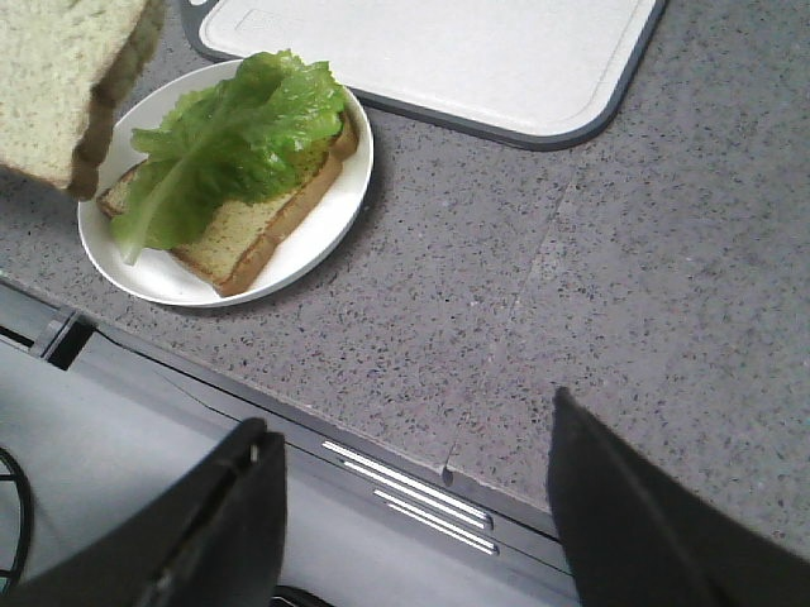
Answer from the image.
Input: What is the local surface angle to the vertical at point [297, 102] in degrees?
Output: Approximately 84 degrees.
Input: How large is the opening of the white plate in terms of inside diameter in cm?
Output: Approximately 18 cm.
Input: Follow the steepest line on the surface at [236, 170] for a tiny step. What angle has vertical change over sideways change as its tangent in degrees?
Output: Approximately 56 degrees.
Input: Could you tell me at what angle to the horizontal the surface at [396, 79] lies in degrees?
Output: Approximately 1 degree.
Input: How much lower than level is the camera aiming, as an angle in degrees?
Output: Approximately 62 degrees.
